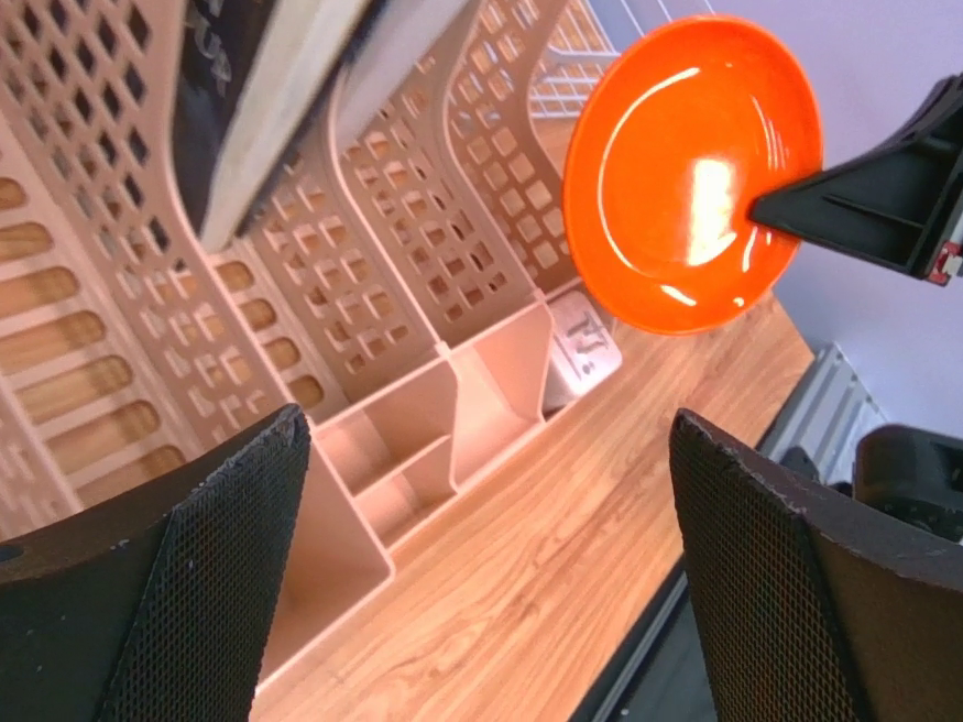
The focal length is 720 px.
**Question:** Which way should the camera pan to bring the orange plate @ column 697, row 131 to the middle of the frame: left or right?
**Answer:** right

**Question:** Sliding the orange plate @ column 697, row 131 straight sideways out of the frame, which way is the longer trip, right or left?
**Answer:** left

